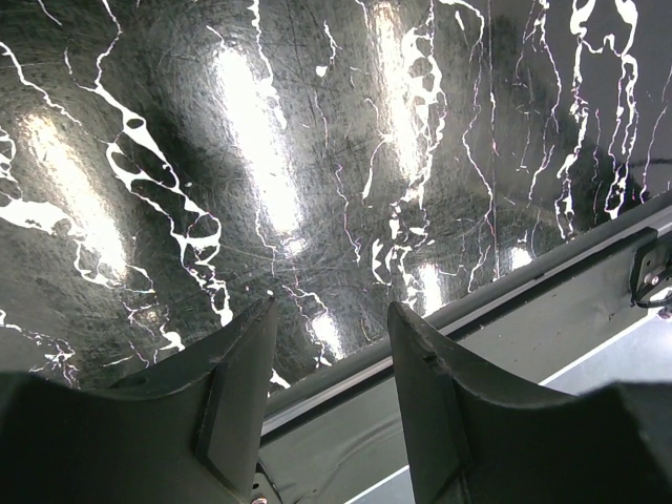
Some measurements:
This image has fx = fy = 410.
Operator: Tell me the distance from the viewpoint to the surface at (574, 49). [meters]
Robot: 0.279 m.
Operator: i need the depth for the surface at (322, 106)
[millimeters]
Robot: The camera is 225 mm from the surface at (322, 106).
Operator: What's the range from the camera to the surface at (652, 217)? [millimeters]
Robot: Somewhere near 412 mm.
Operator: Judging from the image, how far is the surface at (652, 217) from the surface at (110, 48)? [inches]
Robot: Looks like 19.1 in.
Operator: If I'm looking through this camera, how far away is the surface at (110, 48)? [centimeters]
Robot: It's about 17.6 cm away.
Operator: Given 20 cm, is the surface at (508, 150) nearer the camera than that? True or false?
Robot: false
